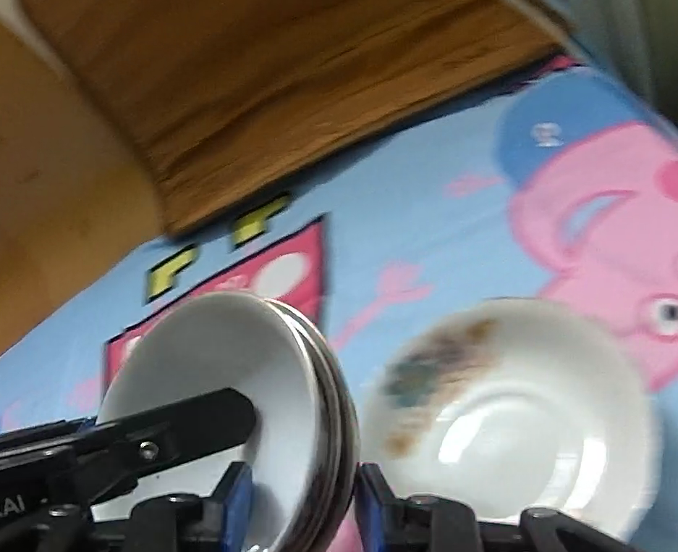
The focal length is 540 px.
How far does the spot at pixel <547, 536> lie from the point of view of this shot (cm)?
Somewhere near 7.7 cm.
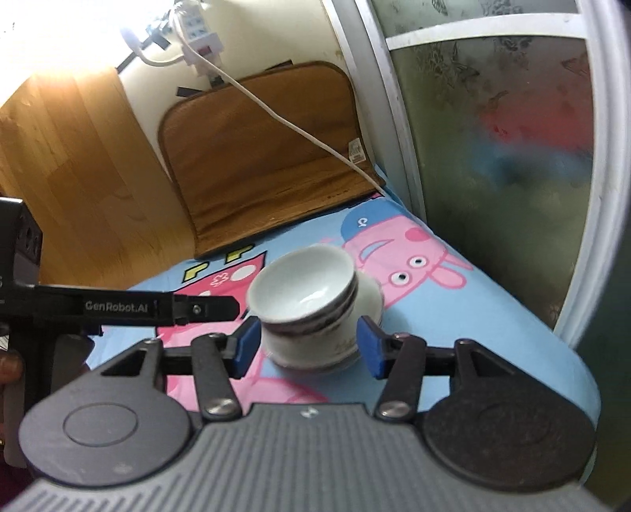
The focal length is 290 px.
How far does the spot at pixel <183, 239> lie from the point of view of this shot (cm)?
Somewhere near 58.3 cm.
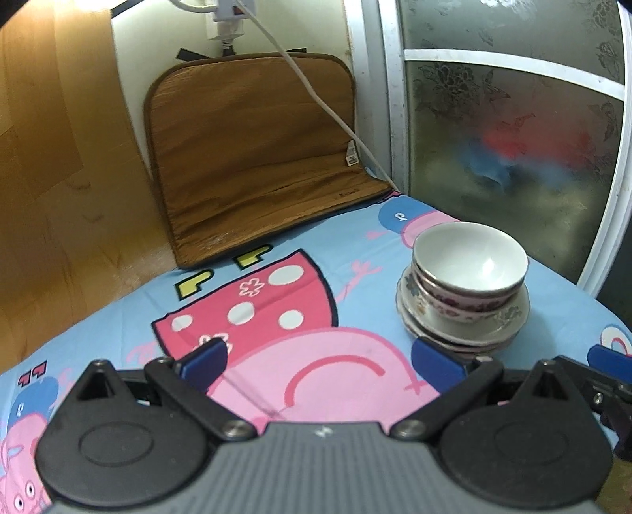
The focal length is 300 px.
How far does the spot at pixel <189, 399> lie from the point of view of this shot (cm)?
Somewhere near 7.0 cm.
